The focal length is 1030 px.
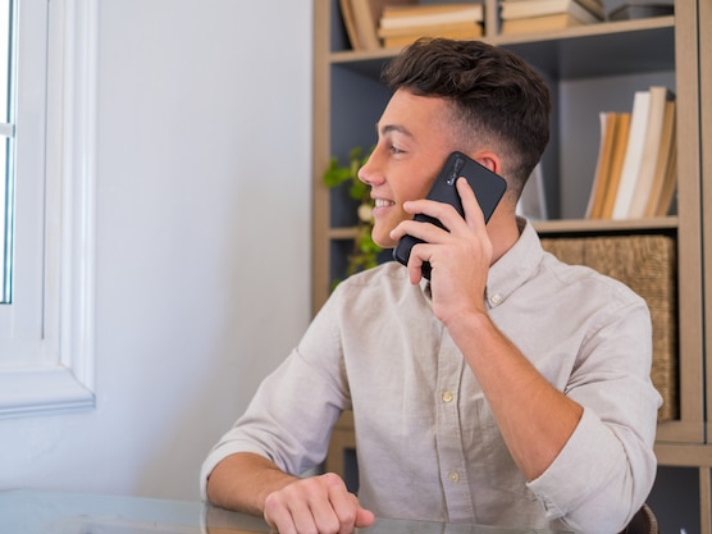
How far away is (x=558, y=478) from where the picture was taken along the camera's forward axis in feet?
4.10

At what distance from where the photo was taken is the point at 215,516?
4.13 feet

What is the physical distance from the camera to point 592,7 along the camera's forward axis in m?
2.23

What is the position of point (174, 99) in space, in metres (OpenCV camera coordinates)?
(-0.32, -0.30, 1.84)

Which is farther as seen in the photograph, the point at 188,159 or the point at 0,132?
the point at 188,159

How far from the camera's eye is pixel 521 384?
4.24 ft

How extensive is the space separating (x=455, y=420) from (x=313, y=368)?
0.87 feet

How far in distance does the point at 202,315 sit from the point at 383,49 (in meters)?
0.75

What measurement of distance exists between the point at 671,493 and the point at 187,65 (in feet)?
4.85

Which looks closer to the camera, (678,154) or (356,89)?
(678,154)

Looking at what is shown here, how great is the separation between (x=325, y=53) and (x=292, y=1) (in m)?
0.14

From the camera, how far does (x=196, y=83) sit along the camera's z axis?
190cm

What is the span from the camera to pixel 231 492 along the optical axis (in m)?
1.39

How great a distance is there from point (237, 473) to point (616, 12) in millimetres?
1303

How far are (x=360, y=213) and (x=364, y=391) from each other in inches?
28.6

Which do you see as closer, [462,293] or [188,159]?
[462,293]

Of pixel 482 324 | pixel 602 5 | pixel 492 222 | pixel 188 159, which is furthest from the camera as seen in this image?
pixel 602 5

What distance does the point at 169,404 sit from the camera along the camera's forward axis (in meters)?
1.82

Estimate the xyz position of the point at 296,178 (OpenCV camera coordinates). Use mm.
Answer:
(-130, -192, 2244)

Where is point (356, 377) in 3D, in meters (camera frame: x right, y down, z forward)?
(0.00, 0.17, 1.61)

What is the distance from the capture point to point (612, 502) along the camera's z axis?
1264 millimetres

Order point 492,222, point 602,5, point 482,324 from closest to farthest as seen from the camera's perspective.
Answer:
point 482,324, point 492,222, point 602,5

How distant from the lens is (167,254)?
5.94ft
